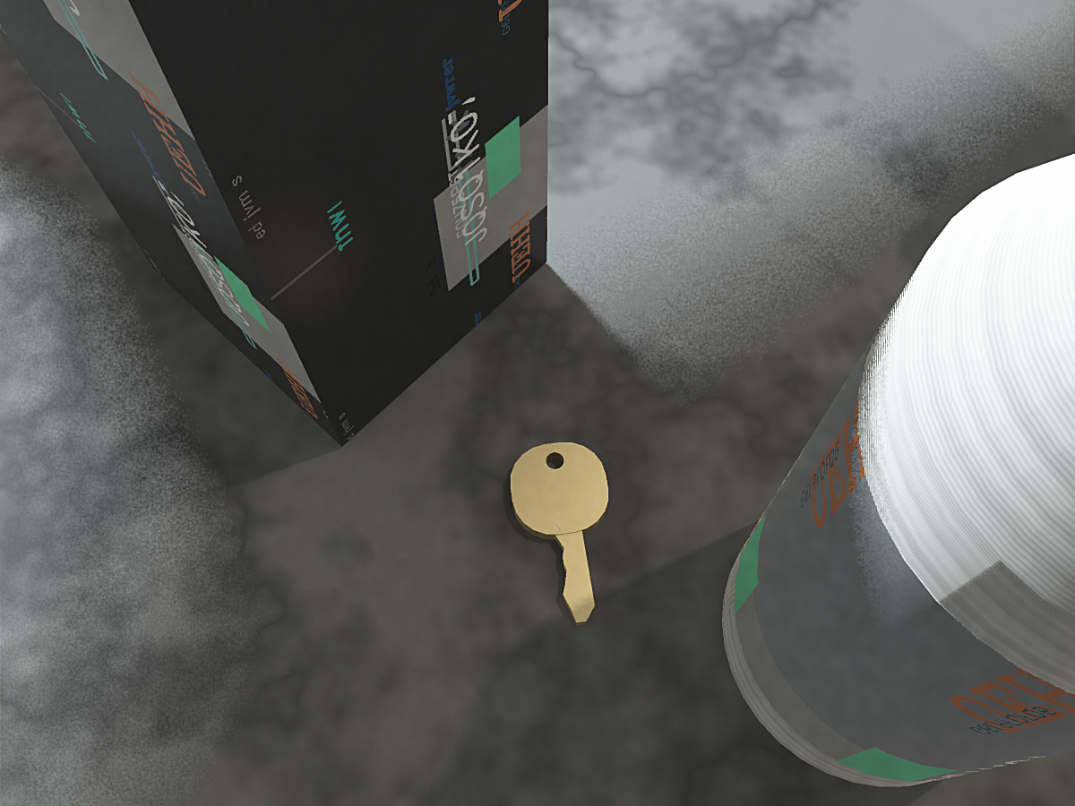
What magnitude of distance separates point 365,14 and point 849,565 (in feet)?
0.33

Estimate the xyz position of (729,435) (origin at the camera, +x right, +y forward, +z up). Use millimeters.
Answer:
(44, 223, -7)

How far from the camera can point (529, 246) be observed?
22.9 cm

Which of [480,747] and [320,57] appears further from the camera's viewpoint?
[480,747]

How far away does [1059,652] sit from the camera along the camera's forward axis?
0.318 feet

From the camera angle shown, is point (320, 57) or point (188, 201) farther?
point (188, 201)

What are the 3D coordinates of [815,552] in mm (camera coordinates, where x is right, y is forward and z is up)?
(39, 136, -21)

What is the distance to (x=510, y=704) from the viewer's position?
0.650 feet

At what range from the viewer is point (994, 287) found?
3.71 inches

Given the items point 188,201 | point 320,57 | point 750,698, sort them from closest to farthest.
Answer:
point 320,57 < point 188,201 < point 750,698

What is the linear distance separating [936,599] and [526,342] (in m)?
0.14

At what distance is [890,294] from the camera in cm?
23.9

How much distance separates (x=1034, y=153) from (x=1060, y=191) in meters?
0.19

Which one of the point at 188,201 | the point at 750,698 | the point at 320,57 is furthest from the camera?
the point at 750,698

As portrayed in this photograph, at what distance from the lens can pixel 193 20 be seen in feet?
0.38

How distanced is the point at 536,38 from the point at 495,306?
75mm

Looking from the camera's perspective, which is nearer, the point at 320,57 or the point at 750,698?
the point at 320,57

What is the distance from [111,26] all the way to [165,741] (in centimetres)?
13.8

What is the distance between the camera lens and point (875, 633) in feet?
0.41

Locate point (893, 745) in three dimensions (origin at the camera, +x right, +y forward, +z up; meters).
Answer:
(0.055, 0.153, -0.053)

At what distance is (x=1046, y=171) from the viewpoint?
0.10 metres

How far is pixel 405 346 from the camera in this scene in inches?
8.39

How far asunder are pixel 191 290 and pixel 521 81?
0.09 meters
